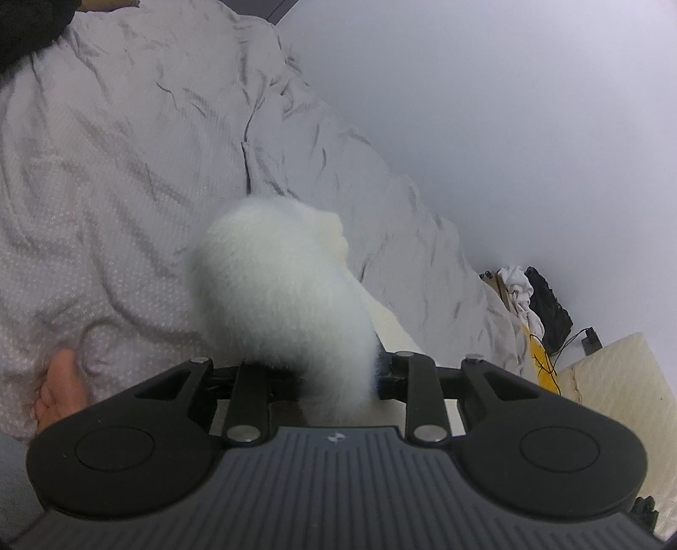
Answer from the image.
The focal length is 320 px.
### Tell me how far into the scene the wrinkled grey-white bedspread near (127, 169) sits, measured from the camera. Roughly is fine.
28 cm

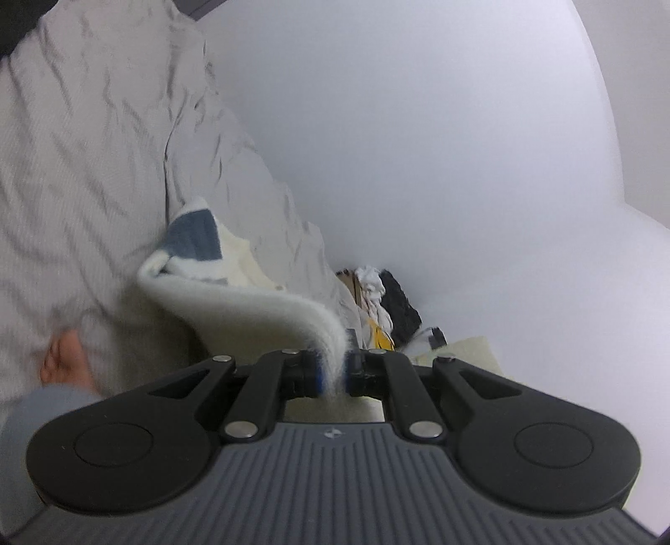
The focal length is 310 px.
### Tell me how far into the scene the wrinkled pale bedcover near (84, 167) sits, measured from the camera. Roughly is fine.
33 cm

